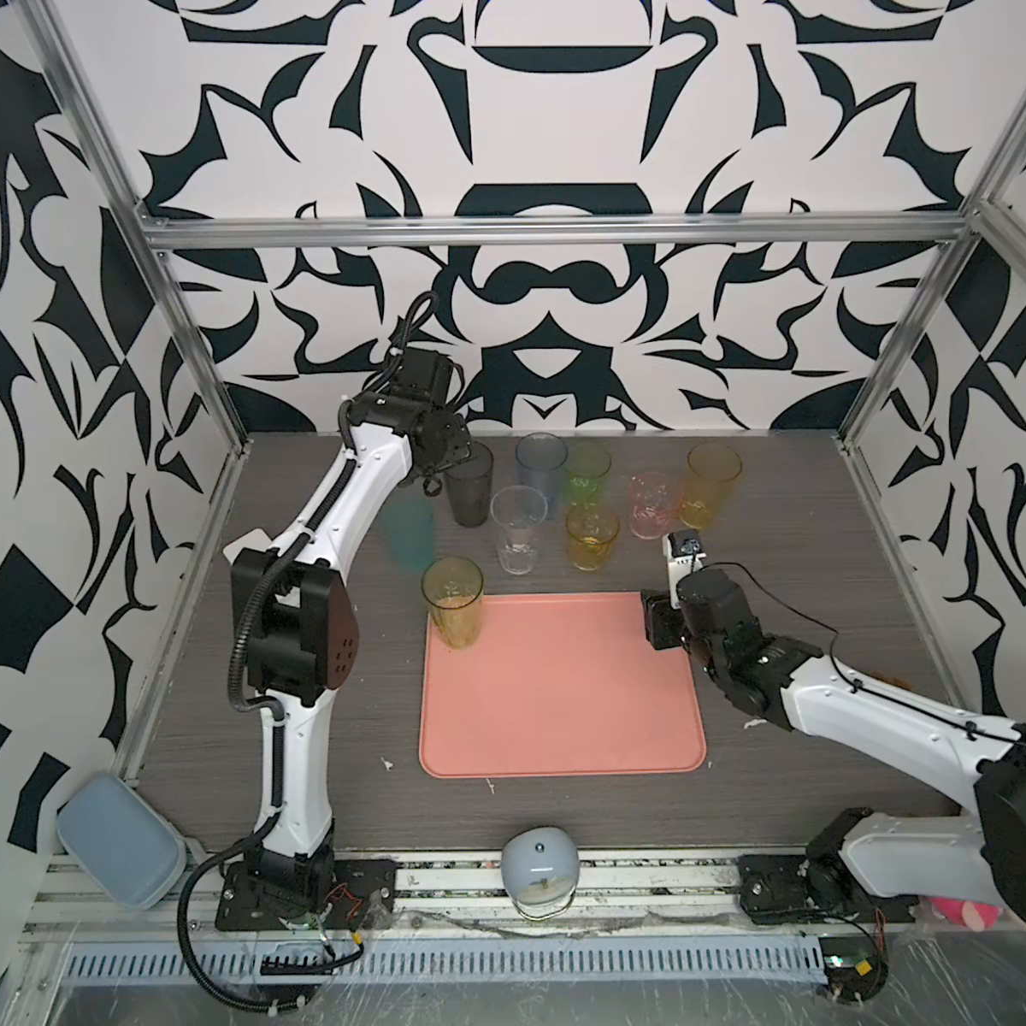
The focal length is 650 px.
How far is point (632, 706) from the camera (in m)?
0.905
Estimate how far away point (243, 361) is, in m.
1.152
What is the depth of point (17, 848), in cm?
73.9
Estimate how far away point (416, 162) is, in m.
0.901
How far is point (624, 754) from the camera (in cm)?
85.7
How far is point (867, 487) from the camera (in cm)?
123.4
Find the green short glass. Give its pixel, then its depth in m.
(586, 463), 1.077 m
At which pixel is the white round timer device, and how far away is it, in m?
(541, 864), 0.698 m
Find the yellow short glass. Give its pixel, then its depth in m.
(592, 528), 1.052 m
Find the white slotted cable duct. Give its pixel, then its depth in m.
(592, 956), 0.717 m
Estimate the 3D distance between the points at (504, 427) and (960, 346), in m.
0.769
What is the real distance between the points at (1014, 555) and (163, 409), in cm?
128.2
